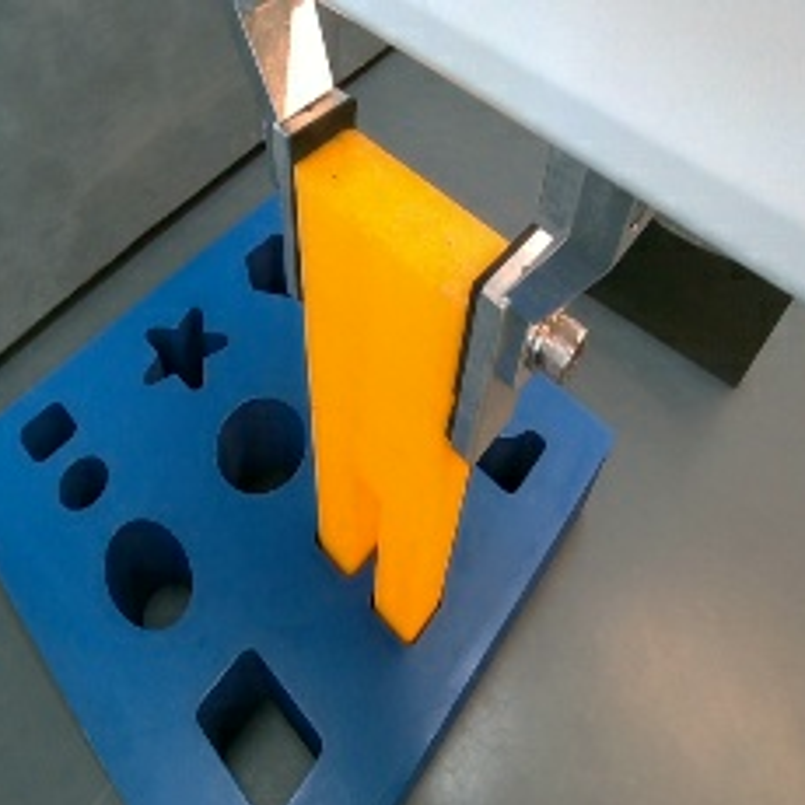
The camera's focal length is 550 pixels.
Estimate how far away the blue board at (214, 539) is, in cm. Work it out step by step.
True span ≈ 23.7 cm
Opposite edges: (10, 406), (459, 699)
Span in the image = √((459 - 10)² + (699 - 406)²) = 536 px
Depth = focal length · true span / span in the image = 550 · 23.7 / 536 = 24.3 cm
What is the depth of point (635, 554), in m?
0.286
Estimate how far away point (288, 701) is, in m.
0.218
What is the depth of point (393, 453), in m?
0.152
